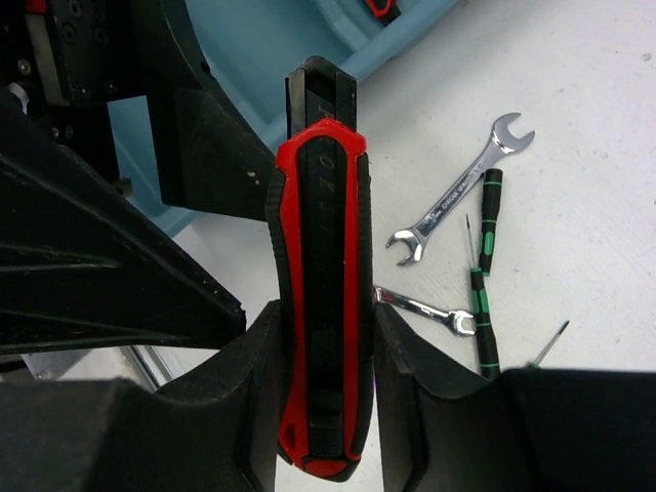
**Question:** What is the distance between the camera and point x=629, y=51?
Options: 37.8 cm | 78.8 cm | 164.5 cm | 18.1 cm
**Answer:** 37.8 cm

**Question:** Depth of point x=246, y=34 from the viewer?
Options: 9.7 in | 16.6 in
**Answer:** 16.6 in

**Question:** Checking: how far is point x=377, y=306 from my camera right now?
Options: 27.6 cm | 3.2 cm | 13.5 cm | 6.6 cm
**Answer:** 13.5 cm

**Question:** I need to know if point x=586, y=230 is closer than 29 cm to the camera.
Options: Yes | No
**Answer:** No

